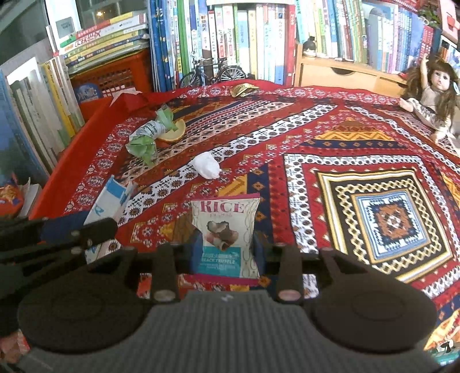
<question>Would the green wrapper at (147, 137) need a longer hook than the rice snack packet at (225, 232) to pull it in to the camera?</question>
<answer>yes</answer>
<question>Suppose you skip the rice snack packet at (225, 232) except when it is nearer the camera than the green wrapper at (147, 137). Do you skip the rice snack packet at (225, 232)?</question>
<answer>no</answer>
<question>If this photo were mirrored horizontally, which would appear on the right, the green wrapper at (147, 137) or the gold wrapper at (243, 89)?</question>
<answer>the green wrapper</answer>
<question>After applying np.flipud to the image, which would appear higher, the white tissue or the rice snack packet at (225, 232)?</question>
<answer>the rice snack packet</answer>
<question>Scanning the picture right to left like Arabic text, which would you reach first, the green wrapper at (147, 137) or the gold wrapper at (243, 89)?</question>
<answer>the gold wrapper</answer>
<question>Which fits the blank to make this false, closer to or farther from: 'the white tissue is ___ the camera than the gold wrapper at (243, 89)'?</question>
<answer>farther from</answer>
